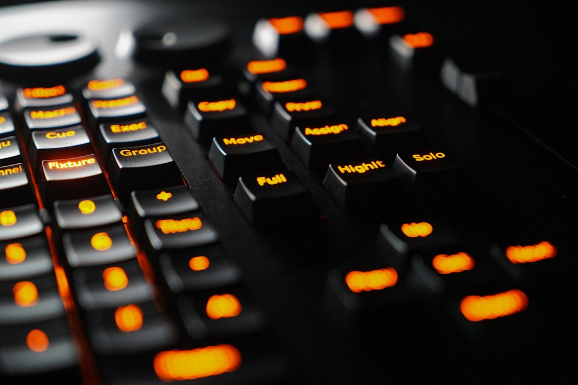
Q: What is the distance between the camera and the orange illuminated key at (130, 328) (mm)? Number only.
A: 186
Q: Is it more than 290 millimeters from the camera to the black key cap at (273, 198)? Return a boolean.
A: false
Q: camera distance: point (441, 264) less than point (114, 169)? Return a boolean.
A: true
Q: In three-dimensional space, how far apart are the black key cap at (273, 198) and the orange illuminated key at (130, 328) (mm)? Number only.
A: 53
